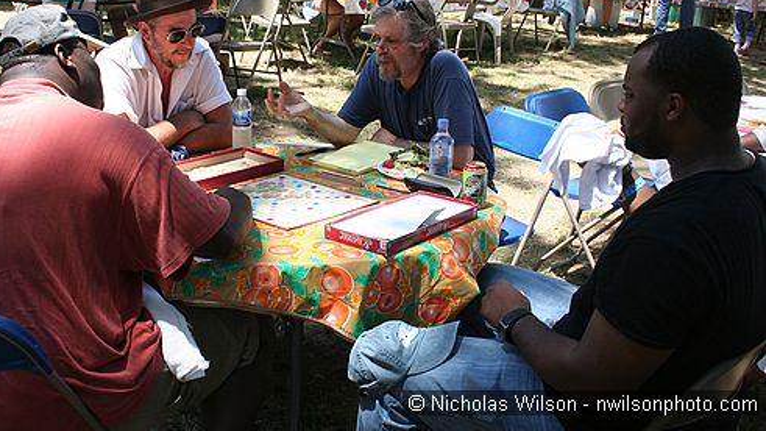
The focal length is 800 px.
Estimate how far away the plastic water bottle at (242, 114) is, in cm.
310.5
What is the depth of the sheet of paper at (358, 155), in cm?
300.8
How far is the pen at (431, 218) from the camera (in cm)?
235.7
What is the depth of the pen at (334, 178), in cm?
282.0
